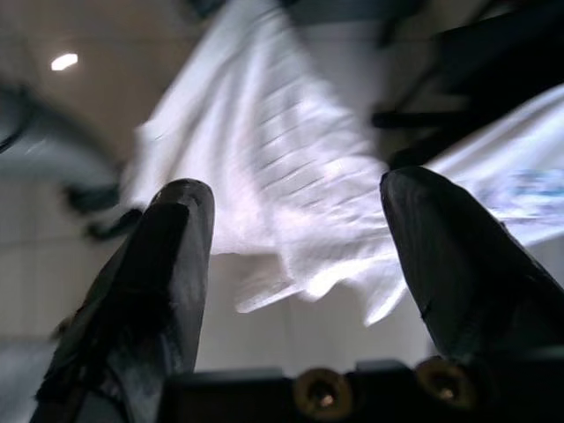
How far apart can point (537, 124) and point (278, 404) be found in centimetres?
49.7

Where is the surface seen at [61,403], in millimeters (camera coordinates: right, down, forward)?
(-36, 32, 57)

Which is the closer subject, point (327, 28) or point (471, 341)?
point (471, 341)

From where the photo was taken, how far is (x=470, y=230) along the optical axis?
0.068m

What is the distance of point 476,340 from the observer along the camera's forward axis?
0.070 meters

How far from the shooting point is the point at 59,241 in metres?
0.833

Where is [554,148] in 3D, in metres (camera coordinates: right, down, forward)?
(0.355, -0.074, 0.454)

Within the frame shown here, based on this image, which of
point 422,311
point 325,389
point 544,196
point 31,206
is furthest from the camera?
point 31,206

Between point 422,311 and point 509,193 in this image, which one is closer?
point 422,311

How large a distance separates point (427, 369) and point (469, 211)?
3.3 centimetres

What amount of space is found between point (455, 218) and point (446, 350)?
0.095 ft

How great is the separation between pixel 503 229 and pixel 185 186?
7.1 cm

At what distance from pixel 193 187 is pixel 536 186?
616 mm

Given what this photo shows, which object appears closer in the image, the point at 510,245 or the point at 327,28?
the point at 510,245

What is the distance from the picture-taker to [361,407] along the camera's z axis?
53mm

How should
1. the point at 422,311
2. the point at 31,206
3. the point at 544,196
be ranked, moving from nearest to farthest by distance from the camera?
1. the point at 422,311
2. the point at 544,196
3. the point at 31,206

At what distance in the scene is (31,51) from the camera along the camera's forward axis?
915 mm

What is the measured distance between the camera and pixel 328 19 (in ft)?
2.809

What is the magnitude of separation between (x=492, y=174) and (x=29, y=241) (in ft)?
3.197

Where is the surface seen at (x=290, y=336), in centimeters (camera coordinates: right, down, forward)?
(1.9, 29.8, 80.2)

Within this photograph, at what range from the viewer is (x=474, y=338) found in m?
0.070

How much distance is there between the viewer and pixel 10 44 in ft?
2.998

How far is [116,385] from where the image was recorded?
0.063 meters
